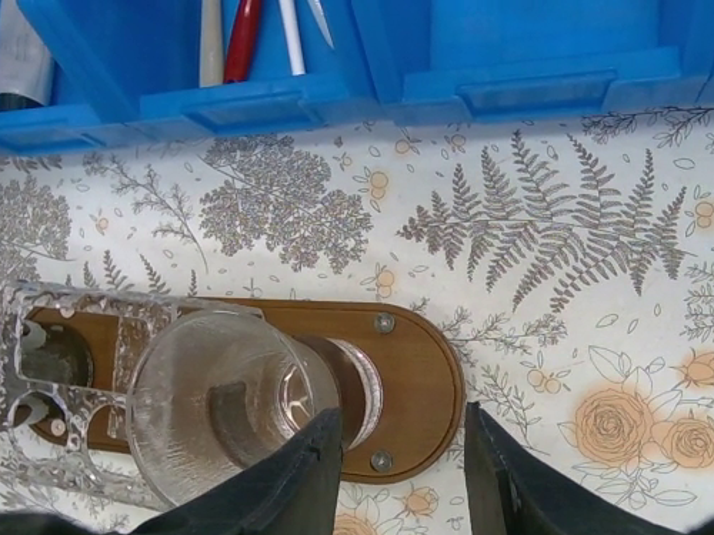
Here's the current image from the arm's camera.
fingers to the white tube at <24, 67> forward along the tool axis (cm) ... 30.5
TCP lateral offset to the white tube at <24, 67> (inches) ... left 10.2
